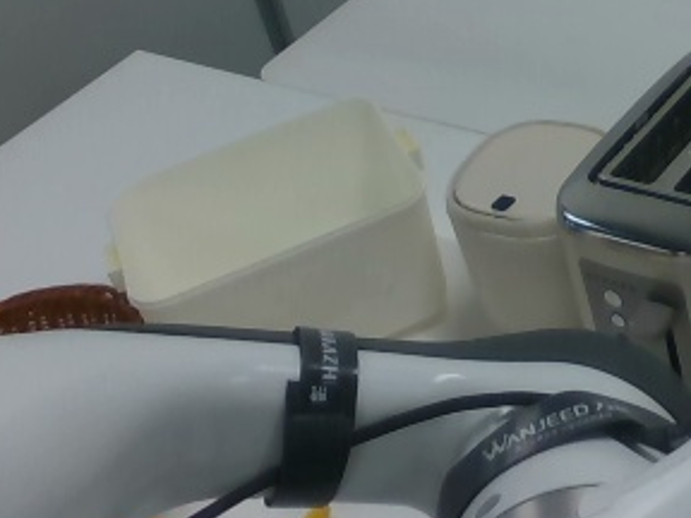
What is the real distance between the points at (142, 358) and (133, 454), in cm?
3.2
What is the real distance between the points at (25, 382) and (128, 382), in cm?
3.9
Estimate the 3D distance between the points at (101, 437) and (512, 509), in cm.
13.2
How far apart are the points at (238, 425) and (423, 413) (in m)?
0.066
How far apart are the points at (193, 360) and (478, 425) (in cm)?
10.3
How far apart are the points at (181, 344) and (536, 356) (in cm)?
12.9
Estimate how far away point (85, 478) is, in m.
0.447
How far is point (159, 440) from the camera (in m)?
0.487
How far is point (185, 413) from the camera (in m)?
0.494
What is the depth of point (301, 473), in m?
0.525
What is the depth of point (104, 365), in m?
0.472
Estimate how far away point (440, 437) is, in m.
0.530
